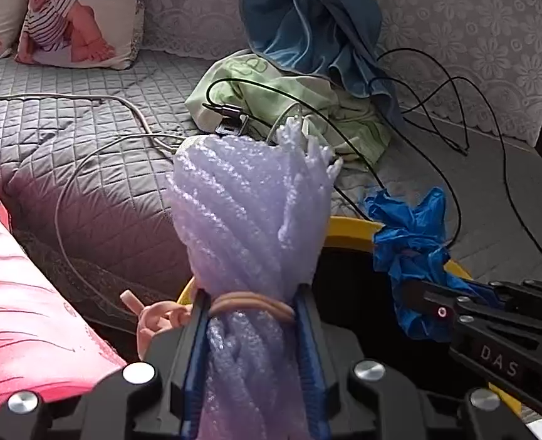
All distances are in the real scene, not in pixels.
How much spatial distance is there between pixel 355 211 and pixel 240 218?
0.405 metres

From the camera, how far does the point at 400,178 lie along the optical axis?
601mm

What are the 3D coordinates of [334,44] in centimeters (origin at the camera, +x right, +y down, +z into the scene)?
(13.2, -35.1, 71.2)

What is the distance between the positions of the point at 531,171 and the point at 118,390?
0.889 meters

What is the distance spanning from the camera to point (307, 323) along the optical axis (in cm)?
10.0

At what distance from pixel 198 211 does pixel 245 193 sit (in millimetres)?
17

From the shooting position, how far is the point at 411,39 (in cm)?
77.3

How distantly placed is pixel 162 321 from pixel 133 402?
8.9cm

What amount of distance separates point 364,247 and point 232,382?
0.260 metres

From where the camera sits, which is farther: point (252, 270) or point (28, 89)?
point (28, 89)

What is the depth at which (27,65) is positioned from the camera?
79.7cm

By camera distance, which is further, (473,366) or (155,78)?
(155,78)

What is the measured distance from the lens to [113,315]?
56.5 cm

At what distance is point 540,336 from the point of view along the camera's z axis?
124mm

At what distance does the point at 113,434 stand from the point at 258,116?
55.3 centimetres

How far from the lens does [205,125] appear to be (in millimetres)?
598

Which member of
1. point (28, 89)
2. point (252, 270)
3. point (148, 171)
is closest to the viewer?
point (252, 270)

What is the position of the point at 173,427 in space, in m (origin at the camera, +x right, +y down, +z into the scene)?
(-0.019, 0.041, 0.067)

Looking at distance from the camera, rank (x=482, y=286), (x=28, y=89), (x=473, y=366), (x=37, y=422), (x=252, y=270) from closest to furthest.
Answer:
(x=37, y=422) < (x=252, y=270) < (x=473, y=366) < (x=482, y=286) < (x=28, y=89)

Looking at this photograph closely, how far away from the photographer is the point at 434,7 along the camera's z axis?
729mm

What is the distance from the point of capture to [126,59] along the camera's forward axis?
2.645 ft

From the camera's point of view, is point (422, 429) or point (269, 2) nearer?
point (422, 429)

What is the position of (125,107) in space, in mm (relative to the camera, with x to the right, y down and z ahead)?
(-270, -208, 661)
